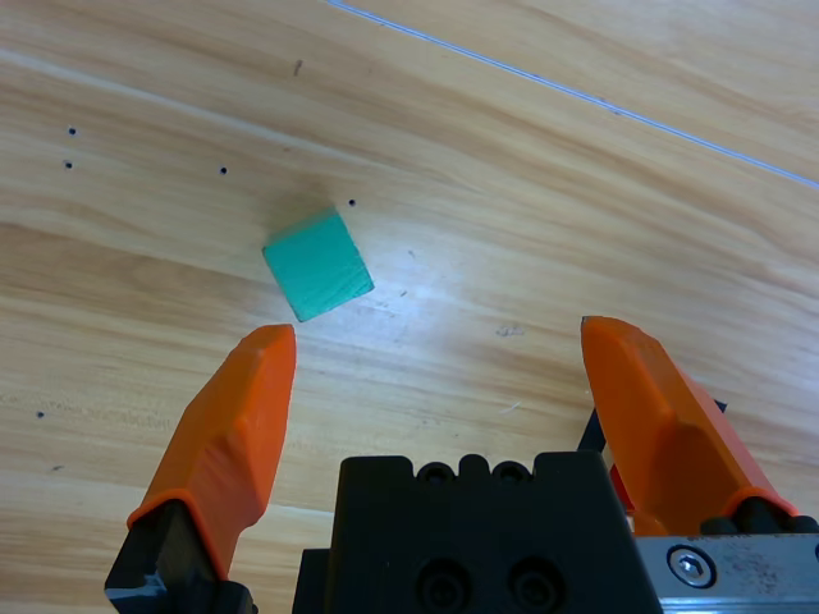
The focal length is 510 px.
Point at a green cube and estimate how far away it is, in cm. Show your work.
Location: (318, 265)
Edges: (278, 284), (356, 245)
Size in pixels = √((356 - 278)² + (284 - 245)²) = 87 px
Real size ≈ 4.1 cm
Distance = focal length × real size / size in pixels = 510 × 4.1 / 87 = 24.0 cm
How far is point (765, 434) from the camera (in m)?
0.37
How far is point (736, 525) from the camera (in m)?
0.08
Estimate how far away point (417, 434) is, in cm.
31.9
